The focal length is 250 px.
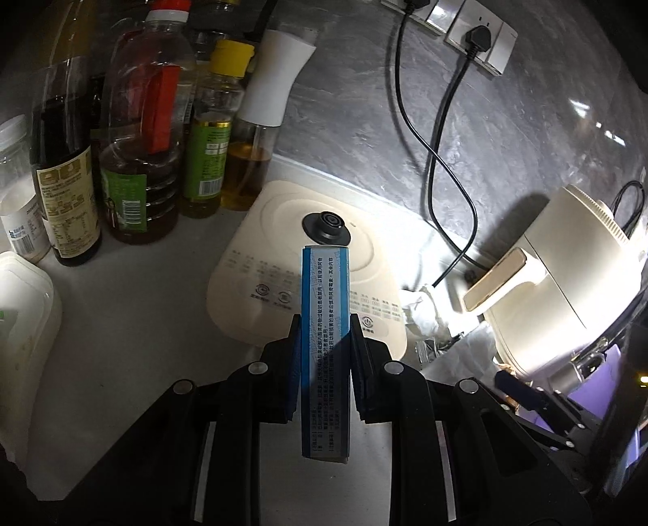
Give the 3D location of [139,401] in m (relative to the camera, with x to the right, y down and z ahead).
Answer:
(-0.120, 0.092, 0.109)

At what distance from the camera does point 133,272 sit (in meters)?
0.17

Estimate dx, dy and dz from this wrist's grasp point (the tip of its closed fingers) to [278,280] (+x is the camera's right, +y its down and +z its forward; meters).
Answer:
(-0.036, -0.018, 0.068)

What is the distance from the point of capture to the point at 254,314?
0.17 meters

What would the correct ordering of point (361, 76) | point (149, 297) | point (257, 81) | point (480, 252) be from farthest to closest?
point (480, 252), point (361, 76), point (257, 81), point (149, 297)

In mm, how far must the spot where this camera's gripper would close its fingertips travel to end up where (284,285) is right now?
74

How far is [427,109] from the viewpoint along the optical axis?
254 millimetres

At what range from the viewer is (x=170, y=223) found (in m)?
0.21

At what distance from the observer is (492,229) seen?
0.36m

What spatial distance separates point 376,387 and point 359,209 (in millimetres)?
294

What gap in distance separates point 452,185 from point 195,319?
1.186 feet

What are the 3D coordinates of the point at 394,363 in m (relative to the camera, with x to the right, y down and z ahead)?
(0.025, 0.036, 0.079)

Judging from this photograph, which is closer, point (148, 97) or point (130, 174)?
point (148, 97)

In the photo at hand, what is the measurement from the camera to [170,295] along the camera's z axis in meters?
0.17

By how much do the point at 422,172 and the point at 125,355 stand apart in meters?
0.39

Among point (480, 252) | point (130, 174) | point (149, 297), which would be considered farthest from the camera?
point (480, 252)

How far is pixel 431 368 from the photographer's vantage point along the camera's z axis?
0.608 ft

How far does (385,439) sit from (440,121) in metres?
0.35

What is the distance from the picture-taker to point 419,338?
0.25 meters

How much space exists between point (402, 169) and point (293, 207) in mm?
160

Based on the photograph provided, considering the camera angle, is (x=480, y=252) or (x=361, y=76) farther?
(x=480, y=252)

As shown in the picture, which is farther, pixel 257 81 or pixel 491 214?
pixel 491 214

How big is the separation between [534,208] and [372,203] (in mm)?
309

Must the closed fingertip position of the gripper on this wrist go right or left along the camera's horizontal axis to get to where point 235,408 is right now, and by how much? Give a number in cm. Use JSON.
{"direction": "left", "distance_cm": 2.5}

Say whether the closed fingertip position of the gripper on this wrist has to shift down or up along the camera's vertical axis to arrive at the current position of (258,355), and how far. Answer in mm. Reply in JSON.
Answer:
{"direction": "down", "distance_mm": 36}

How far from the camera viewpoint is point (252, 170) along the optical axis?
0.26m

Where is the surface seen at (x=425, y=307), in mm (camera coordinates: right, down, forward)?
(111, 52, 251)
